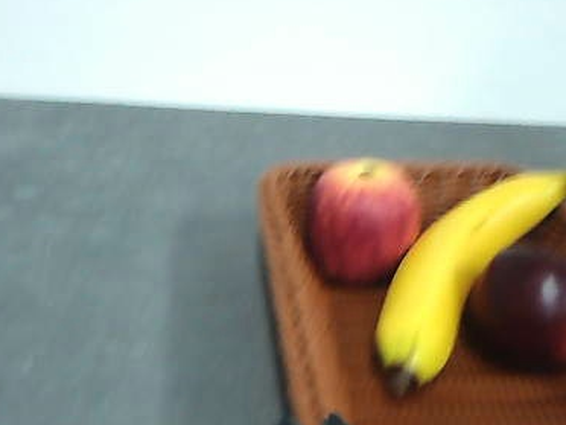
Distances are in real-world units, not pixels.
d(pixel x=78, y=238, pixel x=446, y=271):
0.255 m.
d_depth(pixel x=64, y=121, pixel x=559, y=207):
0.256 m.
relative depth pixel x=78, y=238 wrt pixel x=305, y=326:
0.176 m.
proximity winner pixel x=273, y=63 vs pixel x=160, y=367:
Pixel x=160, y=367.
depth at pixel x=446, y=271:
0.379 m.
